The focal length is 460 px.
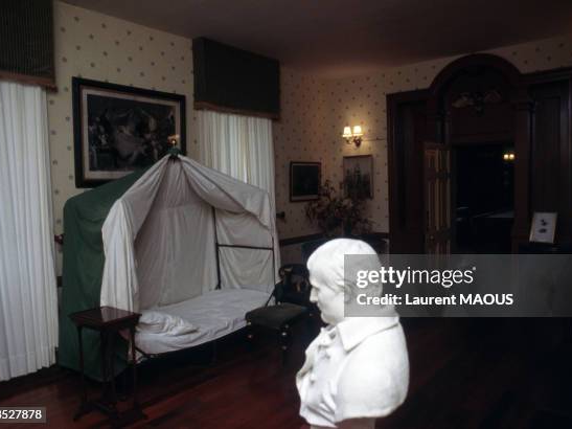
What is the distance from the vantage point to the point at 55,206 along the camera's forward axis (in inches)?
158

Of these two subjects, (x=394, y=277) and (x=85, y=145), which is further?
(x=394, y=277)

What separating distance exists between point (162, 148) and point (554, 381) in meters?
4.05

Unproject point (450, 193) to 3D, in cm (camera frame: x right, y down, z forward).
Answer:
(217, -28, 609)

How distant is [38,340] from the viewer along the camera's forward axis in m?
3.88

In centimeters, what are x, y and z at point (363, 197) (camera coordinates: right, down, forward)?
(115, -26, 686)

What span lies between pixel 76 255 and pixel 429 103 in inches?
180

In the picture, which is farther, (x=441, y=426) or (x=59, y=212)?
(x=59, y=212)

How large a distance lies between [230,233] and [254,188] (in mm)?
631

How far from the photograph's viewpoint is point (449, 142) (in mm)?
6040

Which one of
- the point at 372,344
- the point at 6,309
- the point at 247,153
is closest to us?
the point at 372,344

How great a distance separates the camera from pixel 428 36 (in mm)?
5107

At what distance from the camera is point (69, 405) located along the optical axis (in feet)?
10.7

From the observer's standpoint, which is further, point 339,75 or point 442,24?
point 339,75

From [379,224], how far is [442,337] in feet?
8.10

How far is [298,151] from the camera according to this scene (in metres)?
6.67

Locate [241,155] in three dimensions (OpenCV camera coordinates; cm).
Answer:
(-55, -72, 559)

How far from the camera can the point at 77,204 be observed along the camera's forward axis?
367cm

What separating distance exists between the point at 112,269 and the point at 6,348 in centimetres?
126

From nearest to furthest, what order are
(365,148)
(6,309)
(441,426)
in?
(441,426)
(6,309)
(365,148)

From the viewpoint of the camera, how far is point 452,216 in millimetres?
6185

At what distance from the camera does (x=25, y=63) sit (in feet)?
12.0

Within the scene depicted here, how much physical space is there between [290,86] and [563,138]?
3440mm
